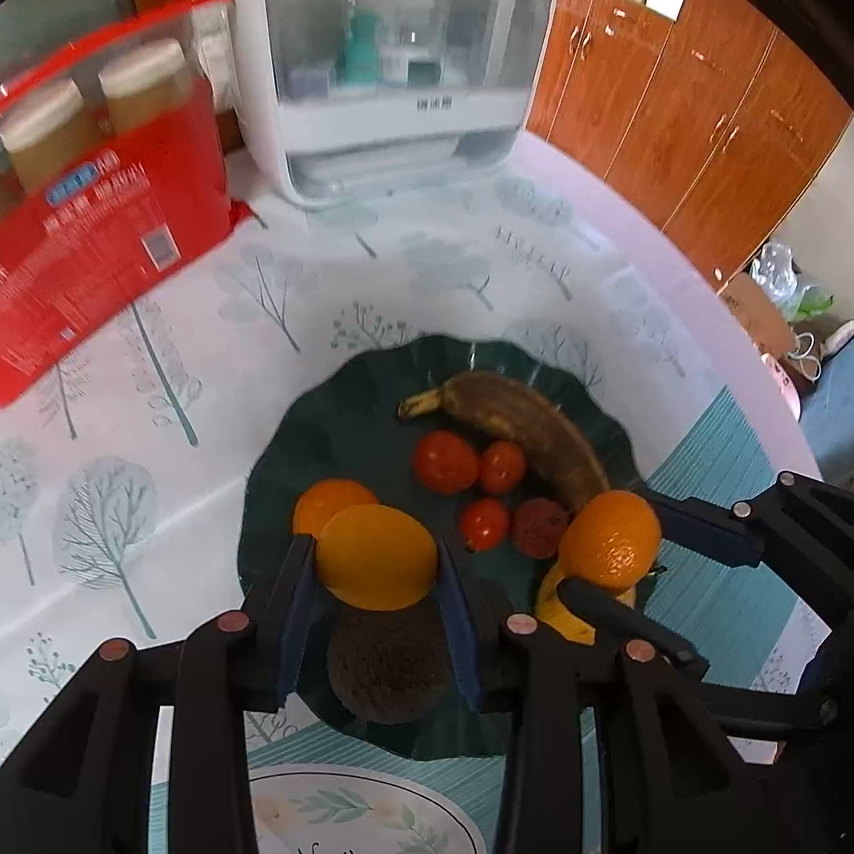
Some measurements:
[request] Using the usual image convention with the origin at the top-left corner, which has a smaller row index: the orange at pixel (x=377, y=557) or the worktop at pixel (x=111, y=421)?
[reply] The worktop
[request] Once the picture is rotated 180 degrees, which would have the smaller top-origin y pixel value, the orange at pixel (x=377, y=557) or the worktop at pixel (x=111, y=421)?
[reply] The orange
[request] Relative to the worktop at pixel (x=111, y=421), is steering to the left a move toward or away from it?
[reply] Toward
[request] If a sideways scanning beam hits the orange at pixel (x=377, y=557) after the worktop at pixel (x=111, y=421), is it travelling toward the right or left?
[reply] Right
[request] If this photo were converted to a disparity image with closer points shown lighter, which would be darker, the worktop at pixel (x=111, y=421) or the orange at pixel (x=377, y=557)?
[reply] The worktop
